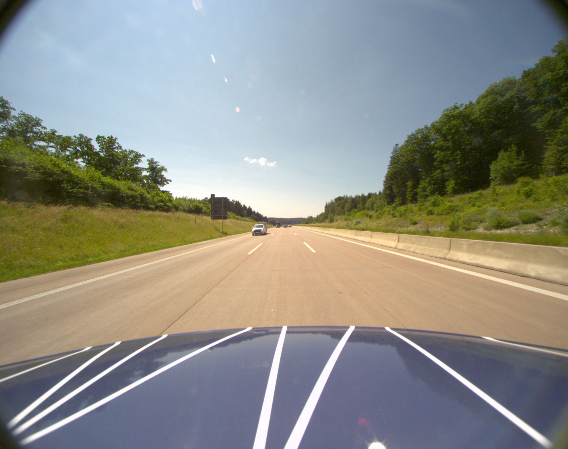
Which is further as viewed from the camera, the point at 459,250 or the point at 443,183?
the point at 443,183

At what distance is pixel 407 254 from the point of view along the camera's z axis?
32.7 ft

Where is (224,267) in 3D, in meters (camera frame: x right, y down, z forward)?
(-2.42, 1.64, 7.98)

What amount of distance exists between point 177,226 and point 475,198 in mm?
55801

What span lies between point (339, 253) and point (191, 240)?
19.4 meters

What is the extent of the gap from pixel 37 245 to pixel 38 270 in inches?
90.9

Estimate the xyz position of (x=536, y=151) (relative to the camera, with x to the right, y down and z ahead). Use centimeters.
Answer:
(5947, -1776, 4713)

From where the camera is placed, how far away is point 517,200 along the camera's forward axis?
109ft

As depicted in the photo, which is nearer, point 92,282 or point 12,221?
point 92,282

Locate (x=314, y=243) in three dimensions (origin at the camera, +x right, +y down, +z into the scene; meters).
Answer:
(2.33, 1.37, 15.86)

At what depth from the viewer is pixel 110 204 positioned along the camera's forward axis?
66.9 ft

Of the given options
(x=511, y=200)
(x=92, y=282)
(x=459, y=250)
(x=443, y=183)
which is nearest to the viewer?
(x=92, y=282)

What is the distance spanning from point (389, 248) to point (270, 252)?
7.02m

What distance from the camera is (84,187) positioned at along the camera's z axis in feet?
61.6

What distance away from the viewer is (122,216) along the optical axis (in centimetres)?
2014

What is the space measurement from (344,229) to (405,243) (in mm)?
11736

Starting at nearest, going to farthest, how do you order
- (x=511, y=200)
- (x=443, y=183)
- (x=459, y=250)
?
1. (x=459, y=250)
2. (x=511, y=200)
3. (x=443, y=183)

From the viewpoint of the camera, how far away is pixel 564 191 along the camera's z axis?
2860 centimetres

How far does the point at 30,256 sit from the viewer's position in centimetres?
951

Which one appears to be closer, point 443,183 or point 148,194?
point 148,194

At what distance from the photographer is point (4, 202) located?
12.7m

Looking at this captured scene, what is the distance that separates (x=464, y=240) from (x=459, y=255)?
0.79 meters

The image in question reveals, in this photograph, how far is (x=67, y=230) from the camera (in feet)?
42.6
